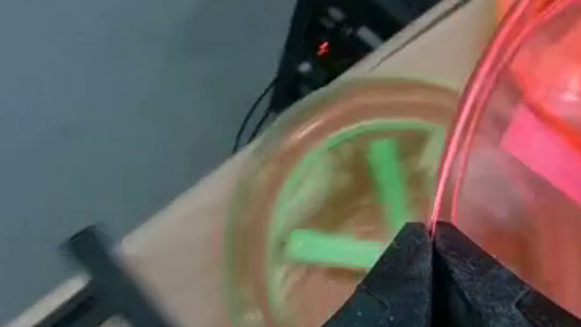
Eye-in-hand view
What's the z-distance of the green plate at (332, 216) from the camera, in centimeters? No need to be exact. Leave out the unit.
21
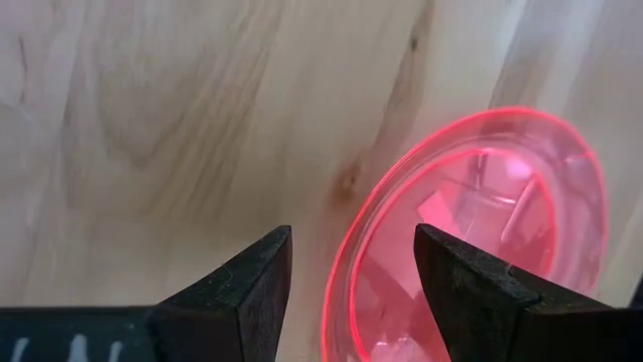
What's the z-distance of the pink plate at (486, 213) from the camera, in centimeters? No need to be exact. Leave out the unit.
15
